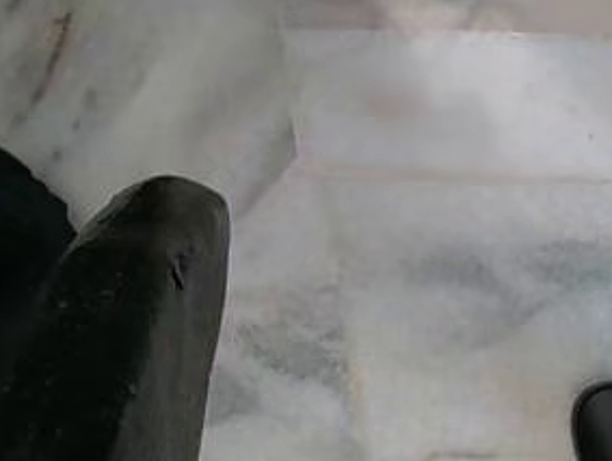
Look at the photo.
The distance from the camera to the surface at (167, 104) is 30.2 in.
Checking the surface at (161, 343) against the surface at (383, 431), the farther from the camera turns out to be the surface at (383, 431).
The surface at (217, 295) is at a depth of 3.9 in.
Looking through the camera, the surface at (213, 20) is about 29.9 in away.
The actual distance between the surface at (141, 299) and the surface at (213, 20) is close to 28.2 in.
